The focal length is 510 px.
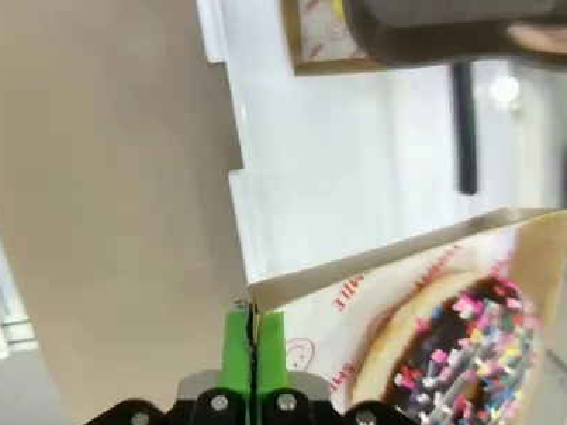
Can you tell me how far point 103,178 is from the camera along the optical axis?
1.495 ft

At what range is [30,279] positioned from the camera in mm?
473

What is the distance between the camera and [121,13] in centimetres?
41.2

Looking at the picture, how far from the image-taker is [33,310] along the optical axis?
48.3cm

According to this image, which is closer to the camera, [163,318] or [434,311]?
[434,311]

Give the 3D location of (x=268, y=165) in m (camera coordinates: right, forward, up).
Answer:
(-0.014, 0.473, 0.044)

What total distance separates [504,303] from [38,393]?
140.6cm

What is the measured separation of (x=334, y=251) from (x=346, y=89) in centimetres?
16.0

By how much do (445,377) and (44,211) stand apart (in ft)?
1.35

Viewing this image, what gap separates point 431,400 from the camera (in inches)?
6.60

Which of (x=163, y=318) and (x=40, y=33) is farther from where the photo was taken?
(x=163, y=318)

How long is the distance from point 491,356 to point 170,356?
417 millimetres

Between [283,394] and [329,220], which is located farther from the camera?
[329,220]

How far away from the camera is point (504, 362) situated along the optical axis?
0.18 metres

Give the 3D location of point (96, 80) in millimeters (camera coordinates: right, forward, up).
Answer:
(-167, 427, 119)

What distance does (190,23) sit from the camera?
1.396ft

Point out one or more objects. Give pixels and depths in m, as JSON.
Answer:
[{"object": "sprinkled donut", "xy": [464, 356], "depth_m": 0.169}]

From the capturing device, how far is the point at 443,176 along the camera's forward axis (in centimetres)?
50.7
